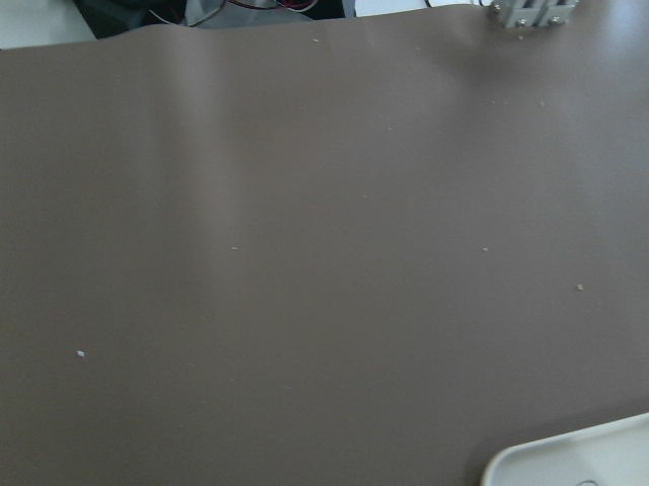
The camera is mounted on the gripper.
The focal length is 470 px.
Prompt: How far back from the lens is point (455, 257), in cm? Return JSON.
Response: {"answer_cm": 41.6}

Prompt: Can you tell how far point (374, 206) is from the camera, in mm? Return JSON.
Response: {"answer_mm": 433}

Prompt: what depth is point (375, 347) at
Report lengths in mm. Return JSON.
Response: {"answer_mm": 395}

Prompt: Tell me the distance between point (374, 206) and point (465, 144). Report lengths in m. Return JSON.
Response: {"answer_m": 0.108}

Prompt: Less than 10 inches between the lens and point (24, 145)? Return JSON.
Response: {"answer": false}

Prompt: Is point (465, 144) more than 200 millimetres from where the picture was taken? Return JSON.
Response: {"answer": true}

